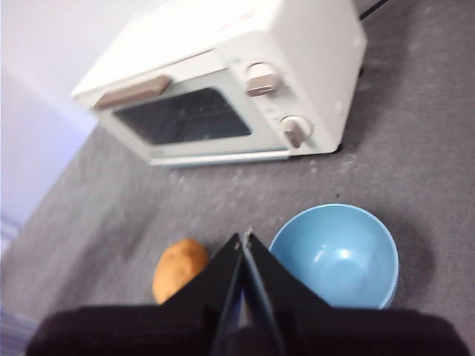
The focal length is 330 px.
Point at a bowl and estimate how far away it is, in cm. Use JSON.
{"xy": [335, 248], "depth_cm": 35.0}
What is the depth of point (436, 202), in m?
0.331
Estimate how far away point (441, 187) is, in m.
0.336
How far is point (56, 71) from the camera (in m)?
0.886
